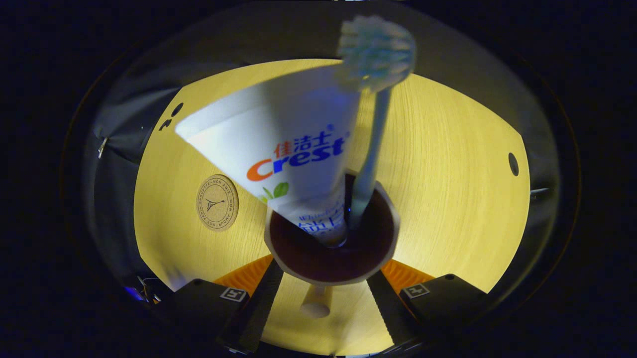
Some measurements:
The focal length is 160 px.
How far from the camera would you say the spot at (403,161) is? Answer in meters. Just the number. Answer: 0.175
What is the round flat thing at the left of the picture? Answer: It is a tan disc with dark markings, like a coaster or a clock face.
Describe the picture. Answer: A fisheye view shows a cup holding a Crest toothpaste tube and a toothbrush between gripper jaws, above a light wooden table with a round tan disc on it.
What's the camera-distance offset of the spot at (248,70) beyond the spot at (452,153)? Answer in meters. Just the number. Answer: 0.085
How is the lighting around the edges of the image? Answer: Very dark, almost black.
Is distance camera to the worktop seen at (448,199) smaller than 0.3 m? Return a boolean. Answer: true
Measure how far the worktop seen at (448,199) and the spot at (374,167) are from each other. Answer in meters. Just the number. Answer: 0.114
